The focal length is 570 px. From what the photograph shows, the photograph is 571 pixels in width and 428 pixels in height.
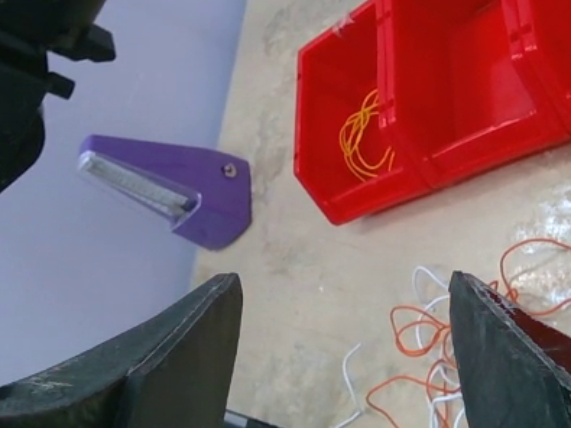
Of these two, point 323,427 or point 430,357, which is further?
point 323,427

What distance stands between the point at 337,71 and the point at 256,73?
26.1 cm

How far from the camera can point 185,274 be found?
0.877 m

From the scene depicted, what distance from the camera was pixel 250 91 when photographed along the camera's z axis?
2.699ft

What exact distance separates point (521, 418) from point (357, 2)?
2.113ft

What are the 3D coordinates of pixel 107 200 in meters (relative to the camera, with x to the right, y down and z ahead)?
(-0.245, -0.019, 0.822)

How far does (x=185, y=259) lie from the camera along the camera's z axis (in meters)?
0.879

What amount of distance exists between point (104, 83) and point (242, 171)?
0.830 ft

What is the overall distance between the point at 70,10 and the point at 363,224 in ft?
1.171

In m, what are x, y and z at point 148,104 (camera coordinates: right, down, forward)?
(-0.202, -0.162, 0.871)

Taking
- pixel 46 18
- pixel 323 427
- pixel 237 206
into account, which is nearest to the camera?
pixel 46 18

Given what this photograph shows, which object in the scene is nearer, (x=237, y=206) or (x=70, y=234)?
(x=237, y=206)

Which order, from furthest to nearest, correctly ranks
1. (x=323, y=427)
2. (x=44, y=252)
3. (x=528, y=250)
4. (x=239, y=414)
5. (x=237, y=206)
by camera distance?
(x=44, y=252) > (x=237, y=206) > (x=239, y=414) > (x=323, y=427) > (x=528, y=250)

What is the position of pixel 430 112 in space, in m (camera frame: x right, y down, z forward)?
(0.121, -0.085, 0.466)

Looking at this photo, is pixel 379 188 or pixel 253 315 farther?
pixel 253 315

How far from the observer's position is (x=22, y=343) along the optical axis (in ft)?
2.444

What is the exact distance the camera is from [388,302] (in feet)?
1.648

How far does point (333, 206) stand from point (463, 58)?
0.586ft

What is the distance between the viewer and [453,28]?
517 millimetres

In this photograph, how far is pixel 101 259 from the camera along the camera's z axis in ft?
2.659

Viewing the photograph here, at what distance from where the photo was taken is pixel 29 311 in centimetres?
75.4

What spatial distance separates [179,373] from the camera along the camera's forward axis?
3.93 inches

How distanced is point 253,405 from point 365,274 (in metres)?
0.208
